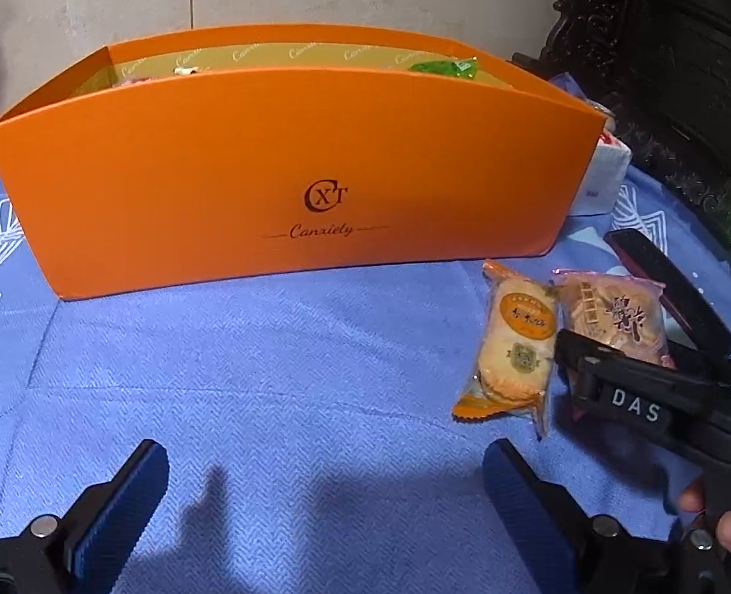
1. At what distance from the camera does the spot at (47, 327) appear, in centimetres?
Around 17.0 centimetres.
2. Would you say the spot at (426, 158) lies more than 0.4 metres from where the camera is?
No.
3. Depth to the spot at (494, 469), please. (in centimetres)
Around 10.4 centimetres.
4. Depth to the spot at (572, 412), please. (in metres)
Around 0.181 metres.
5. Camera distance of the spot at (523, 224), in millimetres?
Around 243 millimetres.
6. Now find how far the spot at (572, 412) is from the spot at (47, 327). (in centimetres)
Around 29.4 centimetres.
